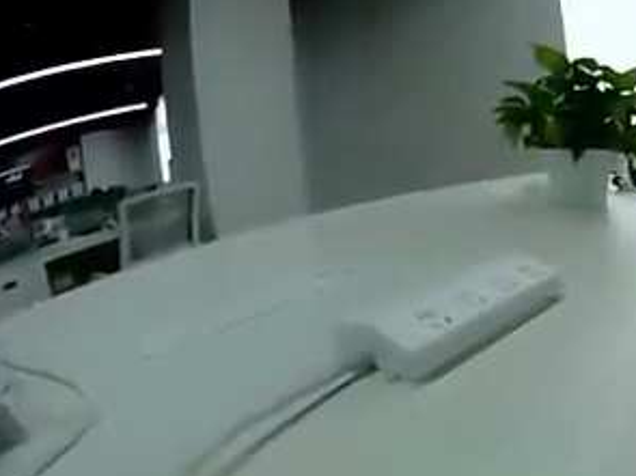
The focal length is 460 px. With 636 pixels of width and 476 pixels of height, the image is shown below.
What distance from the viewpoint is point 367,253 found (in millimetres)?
640

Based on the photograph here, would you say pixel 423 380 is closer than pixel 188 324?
Yes

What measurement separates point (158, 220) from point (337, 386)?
6.332 ft

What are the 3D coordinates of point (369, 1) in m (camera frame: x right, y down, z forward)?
(0.300, -1.834, 3.162)

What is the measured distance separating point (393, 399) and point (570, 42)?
99.24 inches

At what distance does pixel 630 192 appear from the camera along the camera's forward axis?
970 mm

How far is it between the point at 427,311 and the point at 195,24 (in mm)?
3071

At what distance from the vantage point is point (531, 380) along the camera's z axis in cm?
25.2

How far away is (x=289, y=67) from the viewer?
10.629 ft

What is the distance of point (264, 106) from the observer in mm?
3131

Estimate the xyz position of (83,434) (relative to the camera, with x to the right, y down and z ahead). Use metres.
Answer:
(-0.161, 0.117, 0.252)

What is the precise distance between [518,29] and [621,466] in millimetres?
2688

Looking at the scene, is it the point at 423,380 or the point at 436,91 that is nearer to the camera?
the point at 423,380

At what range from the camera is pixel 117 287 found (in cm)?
70.9

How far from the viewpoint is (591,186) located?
819 millimetres

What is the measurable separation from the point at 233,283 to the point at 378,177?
2.875 m

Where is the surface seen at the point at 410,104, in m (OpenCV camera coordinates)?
(0.598, -0.935, 3.017)

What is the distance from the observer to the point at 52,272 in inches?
82.37

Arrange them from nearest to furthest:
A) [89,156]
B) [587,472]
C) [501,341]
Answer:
[587,472], [501,341], [89,156]

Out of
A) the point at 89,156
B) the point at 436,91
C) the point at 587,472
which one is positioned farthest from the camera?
the point at 89,156

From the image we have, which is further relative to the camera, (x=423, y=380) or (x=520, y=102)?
(x=520, y=102)

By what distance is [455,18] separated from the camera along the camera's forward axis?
2602mm

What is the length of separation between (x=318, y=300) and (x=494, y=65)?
2487mm
